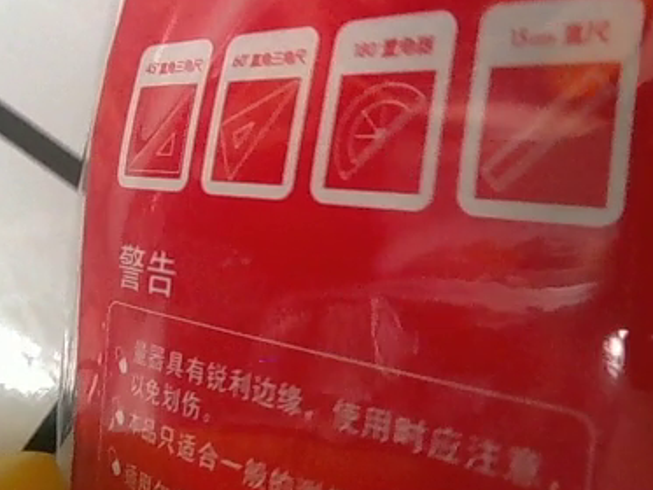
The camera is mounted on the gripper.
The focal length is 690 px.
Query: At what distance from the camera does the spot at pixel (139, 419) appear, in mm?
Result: 85 mm.
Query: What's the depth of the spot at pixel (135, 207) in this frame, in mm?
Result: 88 mm.
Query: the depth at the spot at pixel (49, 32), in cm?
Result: 9.9 cm.
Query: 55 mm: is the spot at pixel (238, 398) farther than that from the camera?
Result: Yes.
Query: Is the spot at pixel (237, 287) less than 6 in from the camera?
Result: Yes.
